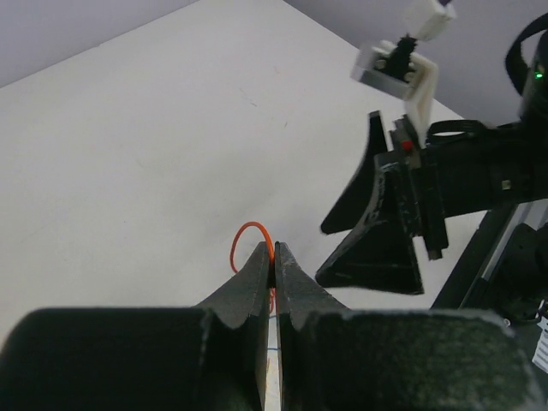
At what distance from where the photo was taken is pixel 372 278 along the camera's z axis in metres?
0.245

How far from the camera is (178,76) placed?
58.5 cm

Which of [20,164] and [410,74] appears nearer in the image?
[410,74]

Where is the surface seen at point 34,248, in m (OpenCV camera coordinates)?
(-0.292, 0.044, 0.412)

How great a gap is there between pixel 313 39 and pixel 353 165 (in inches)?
12.74

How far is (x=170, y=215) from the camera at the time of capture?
0.456 meters

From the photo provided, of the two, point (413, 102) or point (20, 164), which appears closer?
point (413, 102)

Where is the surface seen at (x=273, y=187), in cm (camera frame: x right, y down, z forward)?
(0.2, -3.9, 50.0)

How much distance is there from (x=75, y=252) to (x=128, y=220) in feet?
0.235

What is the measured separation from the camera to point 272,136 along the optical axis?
1.796 feet

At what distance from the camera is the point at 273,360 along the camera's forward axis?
0.337ft

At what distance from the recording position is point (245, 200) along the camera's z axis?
482mm

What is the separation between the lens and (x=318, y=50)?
0.675 meters

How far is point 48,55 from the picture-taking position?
54.4 cm

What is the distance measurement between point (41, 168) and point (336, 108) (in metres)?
0.475

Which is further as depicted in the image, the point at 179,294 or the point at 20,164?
the point at 20,164

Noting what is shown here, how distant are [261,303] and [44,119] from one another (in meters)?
0.565
